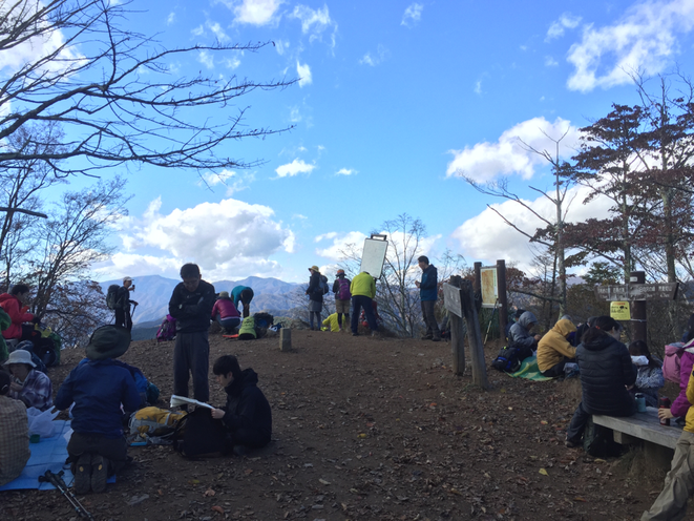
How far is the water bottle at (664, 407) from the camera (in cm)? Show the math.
Edges: (665, 396), (663, 425)
Physical size ≈ 37.6 cm
Size in pixels = √((665 − 663)² + (425 − 396)²) = 29 px
Focal length ≈ 460 px
Depth = focal length × physical size / size in pixels = 460 × 37.6 / 29 = 596.4 cm
